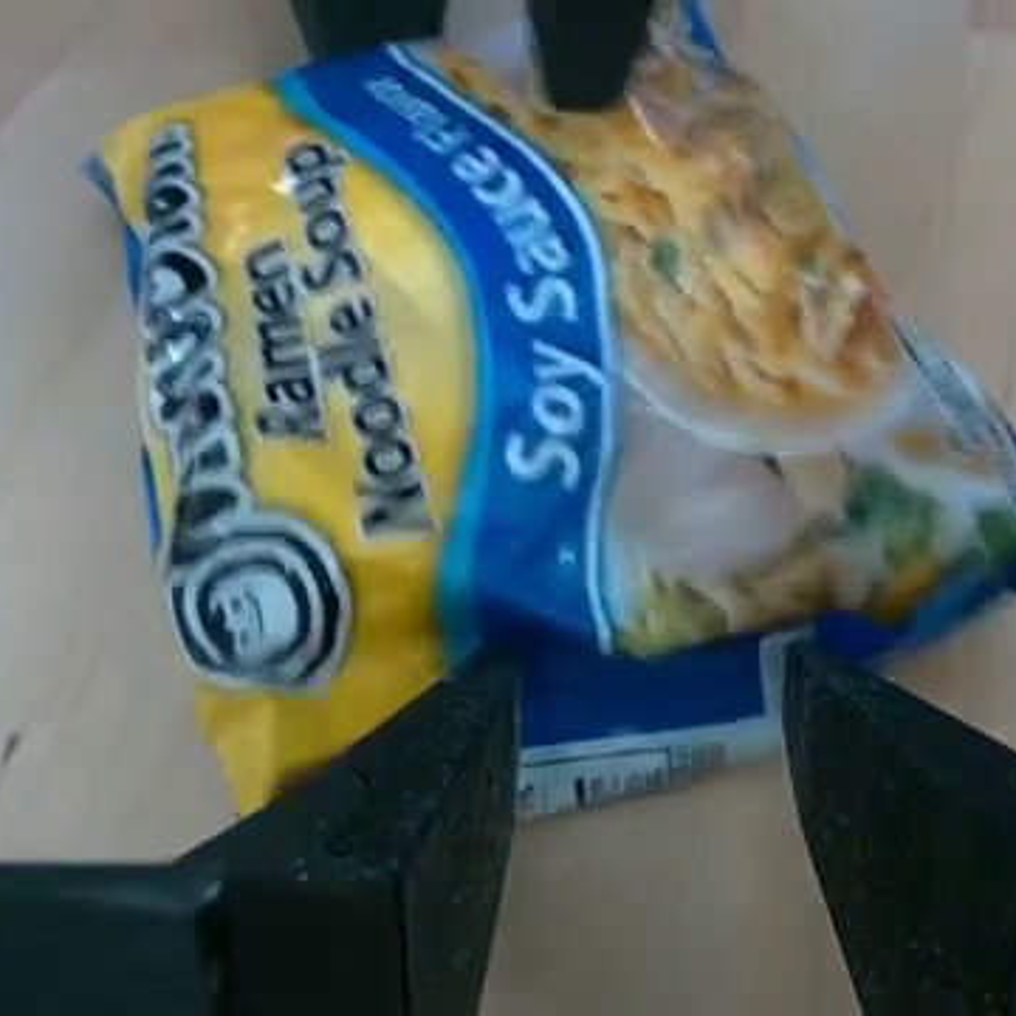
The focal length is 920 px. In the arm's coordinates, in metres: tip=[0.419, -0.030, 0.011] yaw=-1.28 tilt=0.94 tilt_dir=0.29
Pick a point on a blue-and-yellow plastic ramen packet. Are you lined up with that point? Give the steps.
Blue-and-yellow plastic ramen packet: pixel (560, 419)
Spot straight below the gripper: (649, 676)
Error right in the picture ~ -0.010 m
Error up in the picture ~ 0.025 m
Picture right, in the arm's axes = (cos(yaw), sin(yaw)) = (cos(-1.28), sin(-1.28)) = (0.287, -0.958)
Picture up, in the arm's axes = (-sin(yaw), cos(yaw)) = (0.958, 0.287)
Move = error right * picture right + error up * picture up = -0.010 * (0.287, -0.958) + 0.025 * (0.958, 0.287) = (0.021, 0.017) m
New position = tip + move = (0.419, -0.030) + (0.021, 0.017) = (0.440, -0.013) m
Distance to move = sqrt(0.021**2 + 0.017**2) = 0.027 m
Lined up (within 0.02 m)? 0.027 >= 0.02, so no
